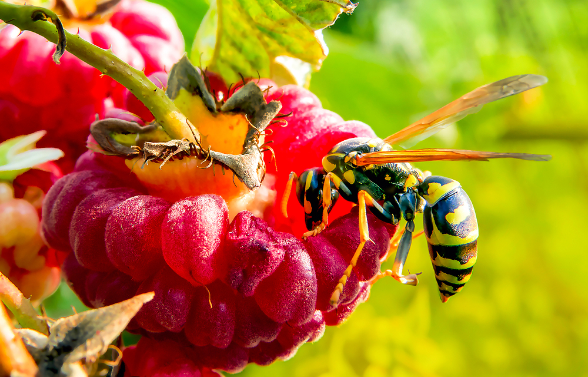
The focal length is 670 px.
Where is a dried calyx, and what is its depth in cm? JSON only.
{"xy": [198, 149], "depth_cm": 3.8}
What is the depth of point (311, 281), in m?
0.036
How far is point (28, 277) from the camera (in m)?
0.045
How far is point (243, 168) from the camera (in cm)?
3.7
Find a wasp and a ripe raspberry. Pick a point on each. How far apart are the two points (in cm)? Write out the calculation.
Wasp: at (408, 189), depth ≈ 4.7 cm
Ripe raspberry: at (216, 248), depth ≈ 3.5 cm
Difference across the image ≈ 1.3 cm
Depth difference = 4.7 − 3.5 = 1.2 cm
Total distance = √(difference across the image² + depth difference²) = √(1.3² + 1.2²) = 1.8 cm
